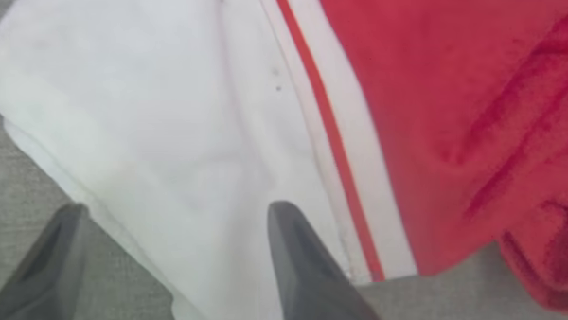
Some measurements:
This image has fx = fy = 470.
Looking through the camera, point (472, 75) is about 14.8 centimeters away.
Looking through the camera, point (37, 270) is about 7.5 centimeters away.
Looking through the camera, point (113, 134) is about 13.0 centimeters away.
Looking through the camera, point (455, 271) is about 16.9 centimeters away.
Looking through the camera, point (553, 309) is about 14.6 centimeters away.
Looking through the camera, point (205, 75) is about 14.1 centimeters away.
